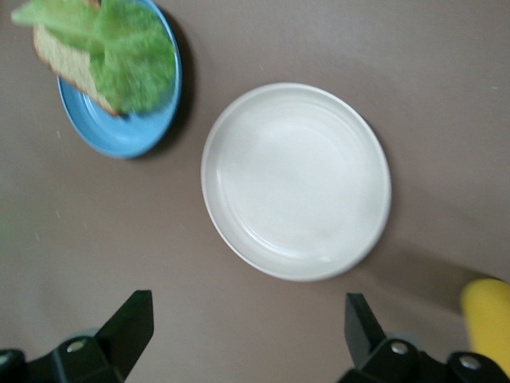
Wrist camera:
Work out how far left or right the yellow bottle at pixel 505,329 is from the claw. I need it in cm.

Something like 17 centimetres right.

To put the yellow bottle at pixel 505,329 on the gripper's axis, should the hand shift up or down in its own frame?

The gripper should go down.

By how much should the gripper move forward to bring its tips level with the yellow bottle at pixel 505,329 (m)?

0.06 metres or so.

